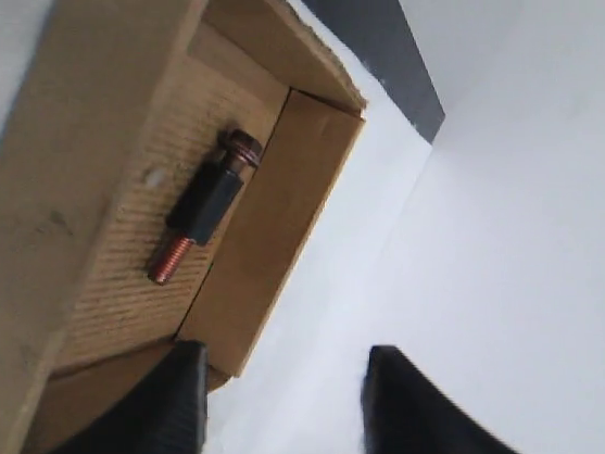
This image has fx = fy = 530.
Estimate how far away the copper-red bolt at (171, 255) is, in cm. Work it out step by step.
Physical size ~ 2.2 cm
Opposite edges: (155, 281), (184, 237)
Apparent size = sqrt((184 - 155)**2 + (281 - 237)**2) = 53 px
Depth = focal length * physical size / apparent size = 530 * 2.2 / 53 = 22.0 cm
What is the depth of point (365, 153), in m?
0.447
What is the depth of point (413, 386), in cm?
9.5
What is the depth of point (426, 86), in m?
0.514
